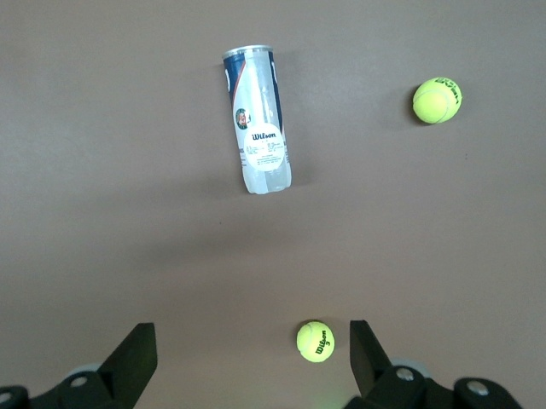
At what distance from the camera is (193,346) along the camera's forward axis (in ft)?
2.12

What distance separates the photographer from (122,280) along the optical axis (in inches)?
24.32

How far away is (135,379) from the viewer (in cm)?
12.7

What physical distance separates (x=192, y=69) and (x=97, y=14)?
0.17m

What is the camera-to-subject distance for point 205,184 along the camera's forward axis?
57.1 centimetres

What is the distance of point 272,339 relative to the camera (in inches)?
25.17

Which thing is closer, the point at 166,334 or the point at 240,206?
the point at 240,206

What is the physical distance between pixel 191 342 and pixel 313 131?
0.47 m

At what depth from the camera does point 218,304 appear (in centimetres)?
62.4

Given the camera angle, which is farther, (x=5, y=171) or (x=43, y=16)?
(x=5, y=171)

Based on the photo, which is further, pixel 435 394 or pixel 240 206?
pixel 240 206

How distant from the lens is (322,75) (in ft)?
1.72

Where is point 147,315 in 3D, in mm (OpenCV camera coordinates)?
(-247, 212, 634)

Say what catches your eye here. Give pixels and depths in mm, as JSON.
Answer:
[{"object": "tennis can", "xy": [256, 118], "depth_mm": 474}]

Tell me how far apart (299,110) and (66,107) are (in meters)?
0.39

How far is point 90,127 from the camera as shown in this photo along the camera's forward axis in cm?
55.2

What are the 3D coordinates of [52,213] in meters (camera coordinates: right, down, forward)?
(-0.401, 0.014, 0.589)

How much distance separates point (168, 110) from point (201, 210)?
0.18 metres
